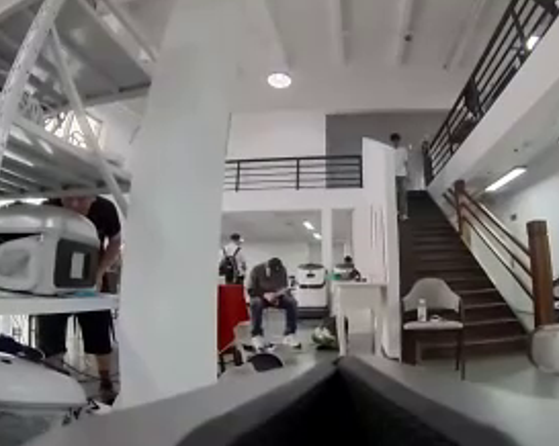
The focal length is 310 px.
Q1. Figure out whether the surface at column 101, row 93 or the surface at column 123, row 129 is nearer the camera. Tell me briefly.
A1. the surface at column 101, row 93

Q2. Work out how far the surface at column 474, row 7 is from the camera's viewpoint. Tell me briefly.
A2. I'd estimate 4.15 m.

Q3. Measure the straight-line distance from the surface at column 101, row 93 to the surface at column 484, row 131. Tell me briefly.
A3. About 3.89 m apart.

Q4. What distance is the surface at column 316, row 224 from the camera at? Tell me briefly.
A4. Depth: 6.47 m.

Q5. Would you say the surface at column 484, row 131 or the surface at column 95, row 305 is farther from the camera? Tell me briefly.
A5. It would be the surface at column 484, row 131.

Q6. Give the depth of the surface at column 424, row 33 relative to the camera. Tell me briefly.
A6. 5.03 m or so.

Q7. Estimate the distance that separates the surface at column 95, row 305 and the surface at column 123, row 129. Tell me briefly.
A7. Just about 5.89 m.

